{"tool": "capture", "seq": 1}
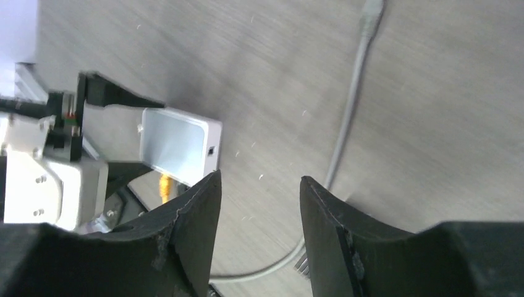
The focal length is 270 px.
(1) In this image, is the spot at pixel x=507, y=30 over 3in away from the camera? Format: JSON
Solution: {"estimate": true}
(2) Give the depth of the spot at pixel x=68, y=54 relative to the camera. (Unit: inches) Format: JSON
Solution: {"estimate_in": 16.6}
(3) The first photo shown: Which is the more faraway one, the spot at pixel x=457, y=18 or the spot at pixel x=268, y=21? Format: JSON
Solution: {"estimate": "spot at pixel x=268, y=21"}
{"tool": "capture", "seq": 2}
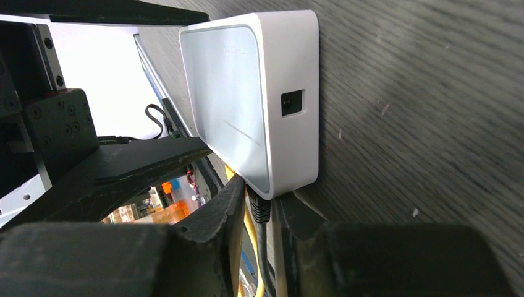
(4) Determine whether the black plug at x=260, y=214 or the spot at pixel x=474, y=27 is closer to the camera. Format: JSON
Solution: {"estimate": "spot at pixel x=474, y=27"}
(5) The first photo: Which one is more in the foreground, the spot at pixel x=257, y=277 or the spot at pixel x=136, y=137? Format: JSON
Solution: {"estimate": "spot at pixel x=257, y=277"}
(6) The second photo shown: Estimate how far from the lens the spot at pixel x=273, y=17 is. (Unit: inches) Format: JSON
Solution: {"estimate_in": 3.0}
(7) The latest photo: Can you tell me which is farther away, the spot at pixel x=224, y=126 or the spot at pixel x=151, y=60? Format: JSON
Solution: {"estimate": "spot at pixel x=151, y=60"}
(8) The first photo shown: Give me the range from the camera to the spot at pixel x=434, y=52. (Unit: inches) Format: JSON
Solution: {"estimate_in": 6.8}
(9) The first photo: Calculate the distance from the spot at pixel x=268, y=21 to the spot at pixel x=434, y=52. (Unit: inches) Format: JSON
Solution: {"estimate_in": 5.1}
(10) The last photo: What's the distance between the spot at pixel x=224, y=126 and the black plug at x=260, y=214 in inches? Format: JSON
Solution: {"estimate_in": 1.8}
